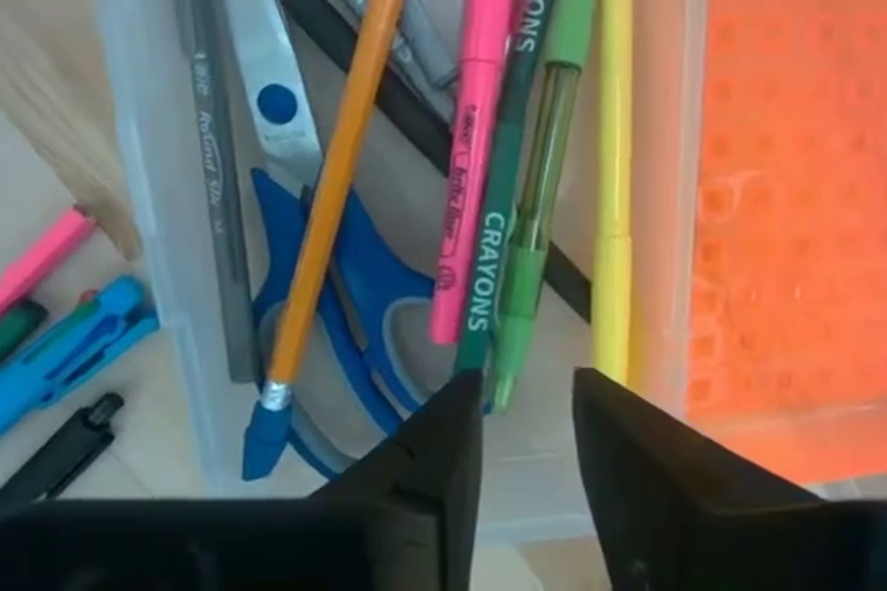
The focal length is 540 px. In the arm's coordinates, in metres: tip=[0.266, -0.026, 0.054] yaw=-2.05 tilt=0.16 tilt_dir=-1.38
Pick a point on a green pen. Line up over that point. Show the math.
Green pen: at (569, 33)
Spot straight below the gripper: (497, 326)
Offset right in the image ≈ 0.021 m
Offset up in the image ≈ 0.077 m
Image right, in the arm's axes = (cos(yaw), sin(yaw)) = (cos(-2.05), sin(-2.05)) = (-0.461, -0.887)
Image up, in the arm's axes = (-sin(yaw), cos(yaw)) = (0.887, -0.461)
Move = offset right * image right + offset up * image up = 0.021 * (-0.461, -0.887) + 0.077 * (0.887, -0.461) = (0.059, -0.054) m
Target = tip + move = (0.266, -0.026) + (0.059, -0.054) = (0.325, -0.080) m
Distance to move = sqrt(0.059^2 + (-0.054)^2) = 0.080 m
Already lined up (within 0.02 m)? 0.080 >= 0.02, so no
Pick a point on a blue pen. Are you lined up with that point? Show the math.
Blue pen: at (109, 322)
Spot straight below the gripper: (497, 326)
Offset right in the image ≈ -0.108 m
Offset up in the image ≈ 0.000 m
Image right, in the arm's axes = (cos(yaw), sin(yaw)) = (cos(-2.05), sin(-2.05)) = (-0.461, -0.887)
Image up, in the arm's axes = (-sin(yaw), cos(yaw)) = (0.887, -0.461)
Move = offset right * image right + offset up * image up = -0.108 * (-0.461, -0.887) + 0.000 * (0.887, -0.461) = (0.050, 0.096) m
Target = tip + move = (0.266, -0.026) + (0.050, 0.096) = (0.316, 0.070) m
Distance to move = sqrt(0.050^2 + 0.096^2) = 0.108 m
Lined up (within 0.02 m)? 0.108 >= 0.02, so no
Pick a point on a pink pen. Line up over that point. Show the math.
Pink pen: at (493, 35)
Spot straight below the gripper: (497, 326)
Offset right in the image ≈ 0.000 m
Offset up in the image ≈ 0.076 m
Image right, in the arm's axes = (cos(yaw), sin(yaw)) = (cos(-2.05), sin(-2.05)) = (-0.461, -0.887)
Image up, in the arm's axes = (-sin(yaw), cos(yaw)) = (0.887, -0.461)
Move = offset right * image right + offset up * image up = 0.000 * (-0.461, -0.887) + 0.076 * (0.887, -0.461) = (0.067, -0.035) m
Target = tip + move = (0.266, -0.026) + (0.067, -0.035) = (0.333, -0.061) m
Distance to move = sqrt(0.067^2 + (-0.035)^2) = 0.076 m
Already lined up (within 0.02 m)? 0.076 >= 0.02, so no
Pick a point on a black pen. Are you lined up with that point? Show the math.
Black pen: at (84, 437)
Spot straight below the gripper: (497, 326)
Offset right in the image ≈ -0.123 m
Offset up in the image ≈ -0.037 m
Image right, in the arm's axes = (cos(yaw), sin(yaw)) = (cos(-2.05), sin(-2.05)) = (-0.461, -0.887)
Image up, in the arm's axes = (-sin(yaw), cos(yaw)) = (0.887, -0.461)
Move = offset right * image right + offset up * image up = -0.123 * (-0.461, -0.887) + (-0.037) * (0.887, -0.461) = (0.024, 0.126) m
Target = tip + move = (0.266, -0.026) + (0.024, 0.126) = (0.290, 0.100) m
Distance to move = sqrt(0.024^2 + 0.126^2) = 0.128 m
Lined up (within 0.02 m)? 0.128 >= 0.02, so no
